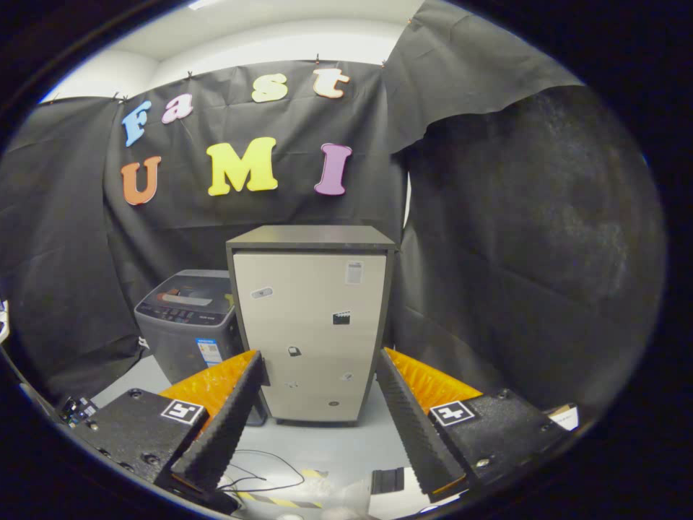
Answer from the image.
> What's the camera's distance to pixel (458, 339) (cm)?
72.8 cm
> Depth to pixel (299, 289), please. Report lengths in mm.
520 mm
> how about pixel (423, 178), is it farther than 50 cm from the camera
Yes
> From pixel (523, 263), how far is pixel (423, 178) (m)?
0.618 m
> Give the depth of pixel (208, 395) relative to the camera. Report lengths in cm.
7.9 cm
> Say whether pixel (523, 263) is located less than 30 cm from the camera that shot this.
No
